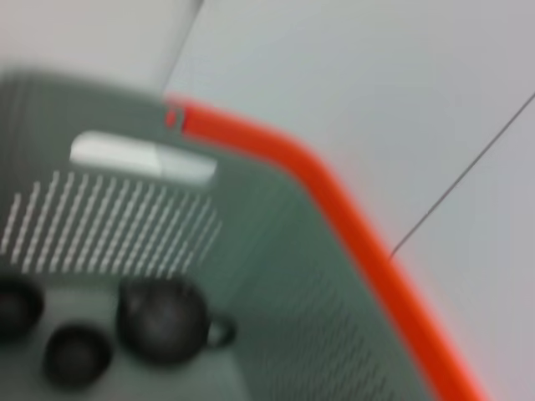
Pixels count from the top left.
Width of the black teapot please. [centimeters] Answer in JSON.
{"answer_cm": 7.0}
Report the depth value at the black teapot. [centimeters] Answer in JSON.
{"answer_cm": 41.2}
